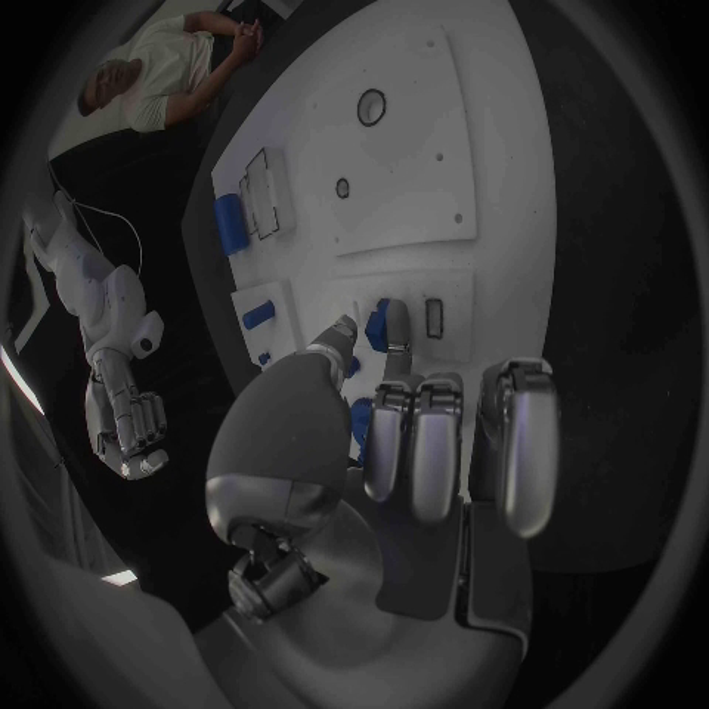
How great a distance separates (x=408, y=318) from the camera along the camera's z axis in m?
0.130

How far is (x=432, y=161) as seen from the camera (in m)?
0.086

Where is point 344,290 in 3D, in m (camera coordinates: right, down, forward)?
(-0.010, -0.041, 0.155)

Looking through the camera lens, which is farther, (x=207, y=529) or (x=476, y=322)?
(x=207, y=529)

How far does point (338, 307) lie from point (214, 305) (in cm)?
38.2

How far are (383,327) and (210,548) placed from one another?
1485 mm

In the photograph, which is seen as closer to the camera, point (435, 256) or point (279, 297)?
point (435, 256)

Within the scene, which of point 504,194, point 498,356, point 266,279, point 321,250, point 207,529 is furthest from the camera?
point 207,529

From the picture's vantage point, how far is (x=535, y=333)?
9.2cm

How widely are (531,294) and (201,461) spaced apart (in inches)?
53.08

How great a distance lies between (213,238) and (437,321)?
14.90 inches

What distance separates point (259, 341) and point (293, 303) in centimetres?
9.7

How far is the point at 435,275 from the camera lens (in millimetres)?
111

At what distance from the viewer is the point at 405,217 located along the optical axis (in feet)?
0.351

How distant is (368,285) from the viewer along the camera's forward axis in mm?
141

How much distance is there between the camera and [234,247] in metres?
0.196

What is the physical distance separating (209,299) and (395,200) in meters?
0.480

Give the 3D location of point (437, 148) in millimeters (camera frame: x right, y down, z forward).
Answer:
(44, -89, 81)

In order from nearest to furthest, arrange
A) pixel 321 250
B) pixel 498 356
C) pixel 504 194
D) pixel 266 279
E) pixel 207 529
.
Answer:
1. pixel 504 194
2. pixel 498 356
3. pixel 321 250
4. pixel 266 279
5. pixel 207 529

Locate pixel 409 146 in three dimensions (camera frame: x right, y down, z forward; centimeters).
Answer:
(3.0, -9.5, 8.8)

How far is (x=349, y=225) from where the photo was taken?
0.424 feet

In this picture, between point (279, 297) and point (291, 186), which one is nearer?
point (291, 186)

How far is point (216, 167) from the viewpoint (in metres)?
0.197
